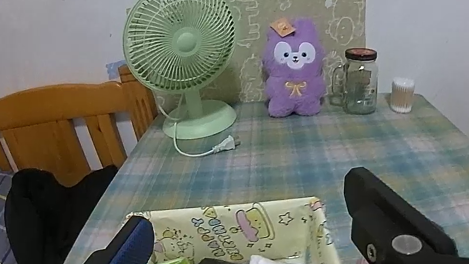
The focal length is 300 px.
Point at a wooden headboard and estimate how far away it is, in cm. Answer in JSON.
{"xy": [31, 120], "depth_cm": 72.1}
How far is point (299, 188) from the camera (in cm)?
44.7
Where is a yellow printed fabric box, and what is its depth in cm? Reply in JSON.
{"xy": [288, 231], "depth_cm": 28.6}
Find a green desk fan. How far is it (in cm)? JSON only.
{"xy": [179, 31], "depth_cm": 46.9}
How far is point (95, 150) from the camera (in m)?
0.797
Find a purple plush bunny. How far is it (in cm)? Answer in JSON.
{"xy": [294, 57], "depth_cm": 63.4}
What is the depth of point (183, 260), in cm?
24.8
